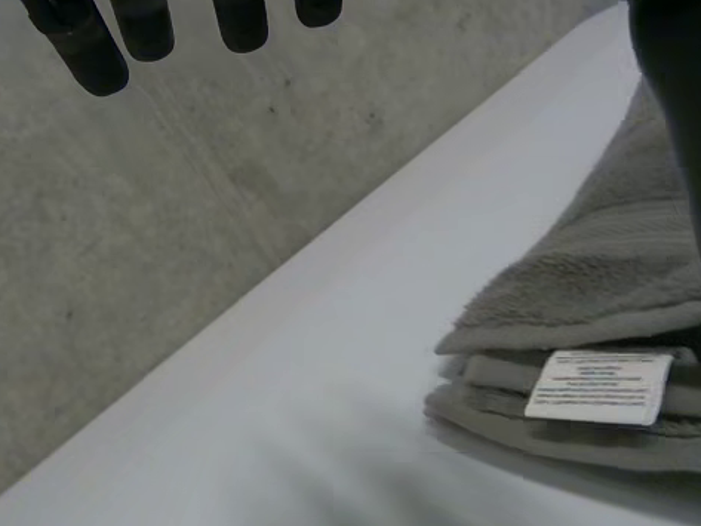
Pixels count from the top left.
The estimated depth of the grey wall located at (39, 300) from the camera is 0.559 m.
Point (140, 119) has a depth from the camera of 0.596 m.
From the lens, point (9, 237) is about 0.544 m away.
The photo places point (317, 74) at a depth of 0.694 m.
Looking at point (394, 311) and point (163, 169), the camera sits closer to point (394, 311).
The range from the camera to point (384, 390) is 0.359 m.
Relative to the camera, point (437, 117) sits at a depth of 0.781 m.
